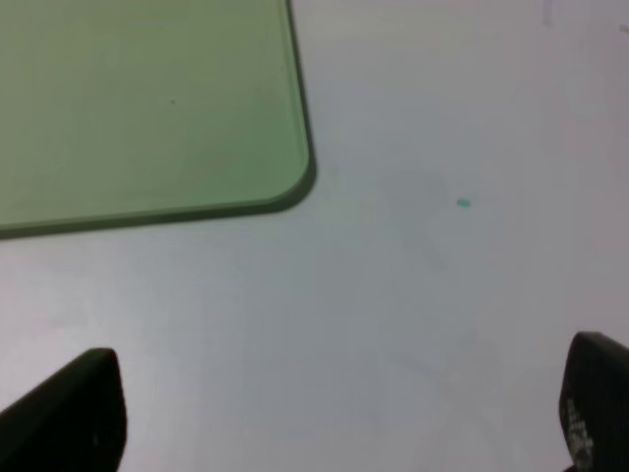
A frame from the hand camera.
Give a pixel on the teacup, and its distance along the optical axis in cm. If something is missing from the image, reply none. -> none
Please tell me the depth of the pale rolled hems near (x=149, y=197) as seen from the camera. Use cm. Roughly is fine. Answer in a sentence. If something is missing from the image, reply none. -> none
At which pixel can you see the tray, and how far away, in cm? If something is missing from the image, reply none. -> (x=147, y=99), 41 cm
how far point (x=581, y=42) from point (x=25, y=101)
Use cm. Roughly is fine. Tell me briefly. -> Best guess: 39 cm.
